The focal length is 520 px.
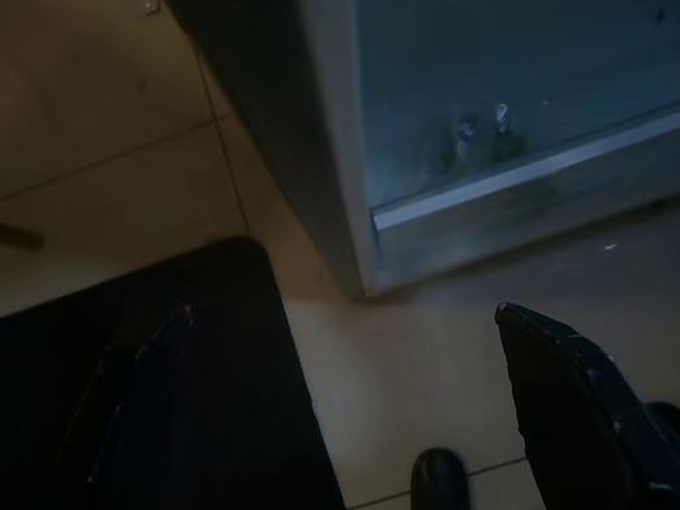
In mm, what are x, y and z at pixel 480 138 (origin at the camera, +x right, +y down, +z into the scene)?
(154, -127, 587)

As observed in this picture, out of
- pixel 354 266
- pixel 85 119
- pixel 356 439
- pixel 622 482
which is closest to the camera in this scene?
pixel 622 482

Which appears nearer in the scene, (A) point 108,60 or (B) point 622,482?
(B) point 622,482

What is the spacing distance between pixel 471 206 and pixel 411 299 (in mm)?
252

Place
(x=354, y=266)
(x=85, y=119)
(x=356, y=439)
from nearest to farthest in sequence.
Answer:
(x=354, y=266)
(x=356, y=439)
(x=85, y=119)

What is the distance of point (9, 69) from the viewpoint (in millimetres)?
850

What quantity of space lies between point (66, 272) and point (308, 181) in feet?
2.333

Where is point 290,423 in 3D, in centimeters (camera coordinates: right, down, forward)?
(-6.3, 21.6, 66.3)

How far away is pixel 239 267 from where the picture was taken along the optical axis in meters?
0.722

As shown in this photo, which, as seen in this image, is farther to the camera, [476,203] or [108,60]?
[108,60]

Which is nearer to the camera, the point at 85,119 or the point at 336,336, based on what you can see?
the point at 336,336

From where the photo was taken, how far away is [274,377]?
67.8cm

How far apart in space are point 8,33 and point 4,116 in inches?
5.79

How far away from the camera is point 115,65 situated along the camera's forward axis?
2.753ft

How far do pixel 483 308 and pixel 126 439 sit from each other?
63.9cm

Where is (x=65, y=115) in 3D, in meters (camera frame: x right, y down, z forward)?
(-0.444, -0.227, 0.832)

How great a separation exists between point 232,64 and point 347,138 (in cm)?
6.7

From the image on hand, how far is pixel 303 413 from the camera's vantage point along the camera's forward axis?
665 millimetres

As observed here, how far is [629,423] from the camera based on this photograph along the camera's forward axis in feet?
0.233

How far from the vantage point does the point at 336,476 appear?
0.645m

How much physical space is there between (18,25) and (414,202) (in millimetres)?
816

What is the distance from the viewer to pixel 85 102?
2.734 ft

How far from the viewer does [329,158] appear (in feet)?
0.612
